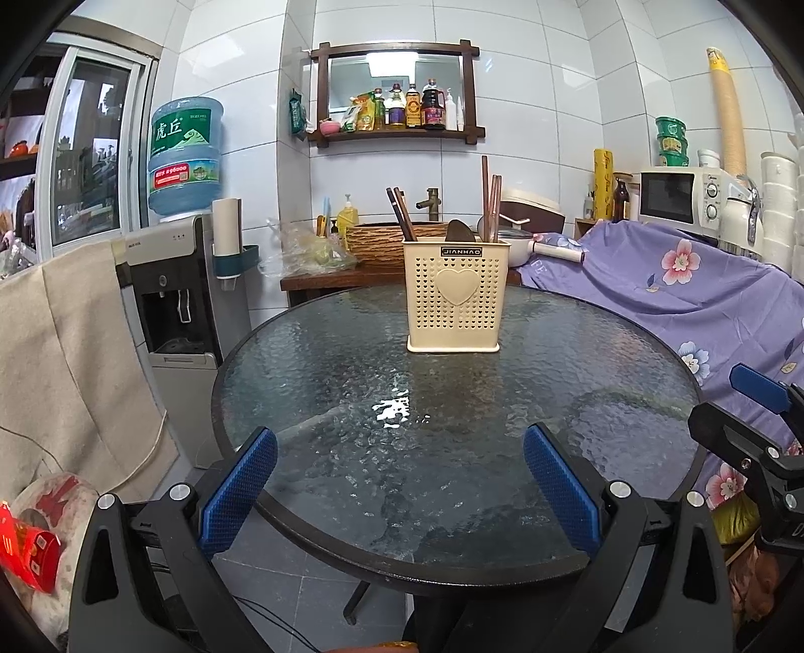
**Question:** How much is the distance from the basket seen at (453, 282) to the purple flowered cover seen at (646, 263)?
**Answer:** Measured in 3D, the distance from the basket seen at (453, 282) to the purple flowered cover seen at (646, 263) is 89.9 centimeters.

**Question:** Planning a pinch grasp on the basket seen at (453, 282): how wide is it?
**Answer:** The basket seen at (453, 282) is roughly 13.0 centimeters across.

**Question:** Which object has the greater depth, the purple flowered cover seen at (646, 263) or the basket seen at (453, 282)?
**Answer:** Between the purple flowered cover seen at (646, 263) and the basket seen at (453, 282), the greater distance from the camera belongs to the purple flowered cover.

